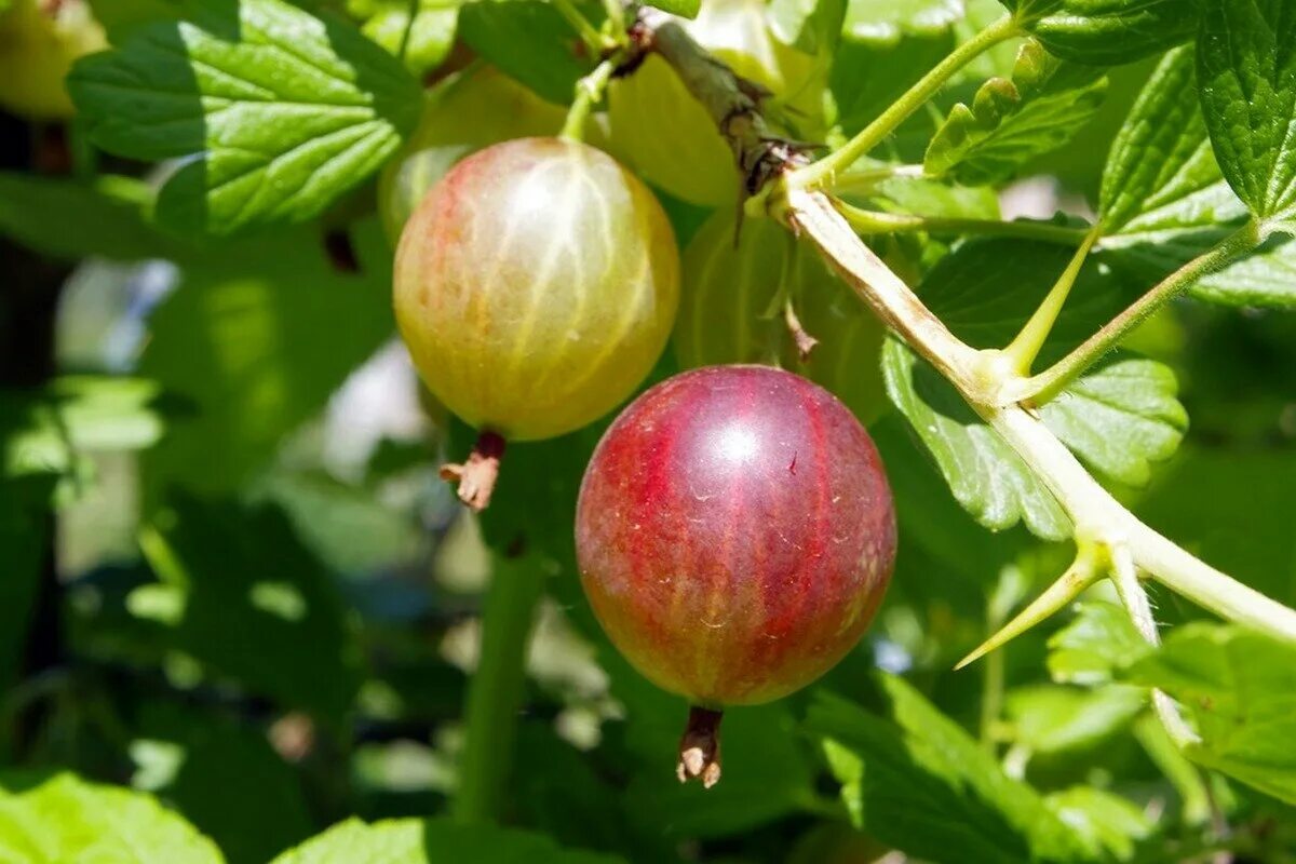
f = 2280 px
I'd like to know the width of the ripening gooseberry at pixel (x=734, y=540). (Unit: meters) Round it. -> 0.02
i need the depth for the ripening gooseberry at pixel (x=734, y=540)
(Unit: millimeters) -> 124
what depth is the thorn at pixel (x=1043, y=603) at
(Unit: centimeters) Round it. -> 12
